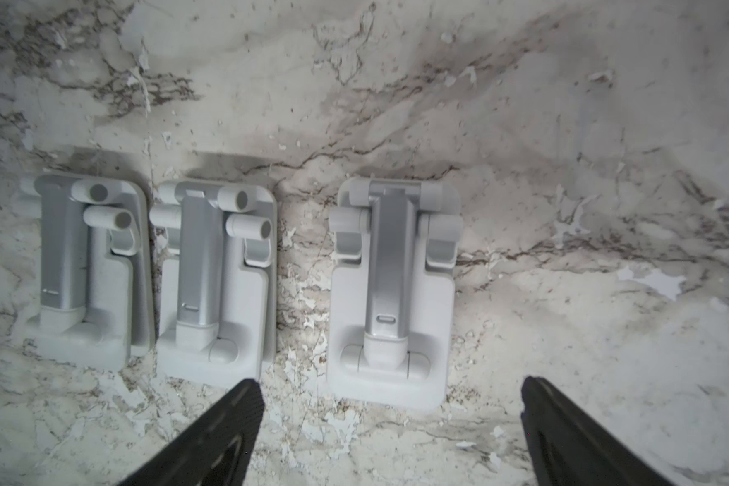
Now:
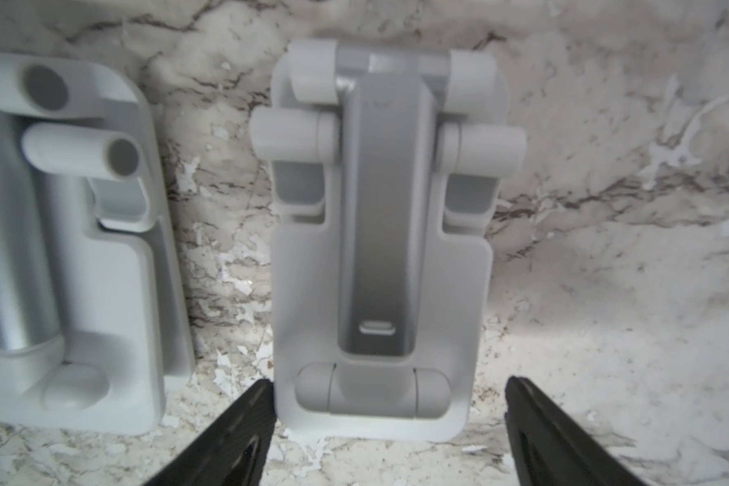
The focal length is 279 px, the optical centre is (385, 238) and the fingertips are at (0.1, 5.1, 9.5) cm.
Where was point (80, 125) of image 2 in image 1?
[247, 213]
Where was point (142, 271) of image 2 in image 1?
[263, 288]
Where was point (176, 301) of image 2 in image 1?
[272, 310]
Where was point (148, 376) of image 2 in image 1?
[256, 351]
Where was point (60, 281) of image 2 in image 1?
[222, 292]
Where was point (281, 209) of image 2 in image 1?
[337, 256]
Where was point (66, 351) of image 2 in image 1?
[219, 331]
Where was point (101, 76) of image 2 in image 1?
[259, 190]
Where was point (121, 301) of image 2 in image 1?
[250, 305]
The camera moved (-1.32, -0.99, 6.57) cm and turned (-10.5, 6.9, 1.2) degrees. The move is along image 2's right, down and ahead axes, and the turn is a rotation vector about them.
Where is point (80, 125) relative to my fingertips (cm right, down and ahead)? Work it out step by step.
Same point in image 1: (247, 213)
Lens distortion: small
Without the rotation = (247, 213) rotated by (10.5, -6.9, -1.2) degrees = (195, 160)
Disparity in x = 195 - 80 = 115 px
Pixels from centre = 195 - 385 = -190 px
Depth = (focal length · move right - pixels from centre · move ahead) / disparity = (279 · (-1.32) - (-190) · 6.57) / 115 = (-368.28 - (-1248.3)) / 115 = 880.02 / 115 = 7.7 cm
Right of the camera ≈ -8.4 cm
Down from the camera ≈ -2.9 cm
Offset = (right, down, depth) - fingertips = (-8.4, -2.9, 7.7) - (0.1, 5.1, 9.5) = (-8.5, -8.0, -1.8) cm
Is that point where the fingertips would close? no
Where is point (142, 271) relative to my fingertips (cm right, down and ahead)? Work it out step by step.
Same point in image 1: (263, 288)
Lens distortion: small
Without the rotation = (263, 288) rotated by (10.5, -6.9, -1.2) degrees = (224, 241)
Disparity in x = 224 - 142 = 82 px
Pixels from centre = 224 - 385 = -161 px
Depth = (focal length · move right - pixels from centre · move ahead) / disparity = (279 · (-1.32) - (-161) · 6.57) / 82 = (-368.28 - (-1057.77)) / 82 = 689.49 / 82 = 8.4 cm
Right of the camera = (x - centre x) · depth / focal length = (142 - 385) · 8.4 / 279 = -7.3 cm
Down from the camera = (y - centre y) · depth / focal length = (271 - 238) · 8.4 / 279 = 1.0 cm
Offset = (right, down, depth) - fingertips = (-7.3, 1.0, 8.4) - (0.1, 5.1, 9.5) = (-7.4, -4.1, -1.1) cm
Is that point where the fingertips would close? no
